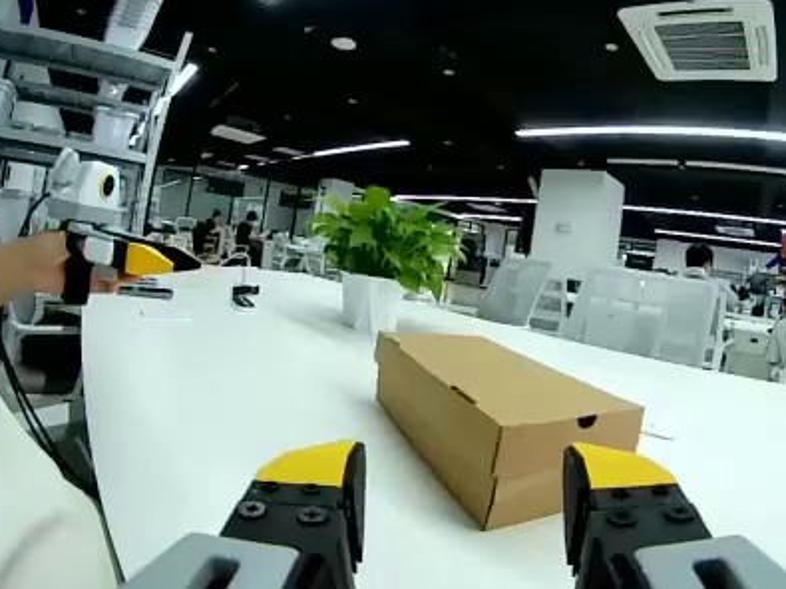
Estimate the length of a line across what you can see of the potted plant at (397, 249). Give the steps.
Physical size ≈ 28.2 cm
Edges: (342, 270), (453, 229)
Apparent size = √((453 − 342)² + (270 − 229)²) = 118 px
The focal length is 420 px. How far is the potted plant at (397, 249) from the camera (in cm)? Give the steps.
Distance from the camera = focal length × physical size / apparent size = 420 × 28.2 / 118 = 100.4 cm
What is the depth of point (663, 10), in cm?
185.4
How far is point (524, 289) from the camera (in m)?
2.164
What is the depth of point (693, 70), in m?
2.345
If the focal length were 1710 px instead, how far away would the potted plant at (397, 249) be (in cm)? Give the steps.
Distance from the camera = focal length × physical size / apparent size = 1710 × 28.2 / 118 = 408.7 cm
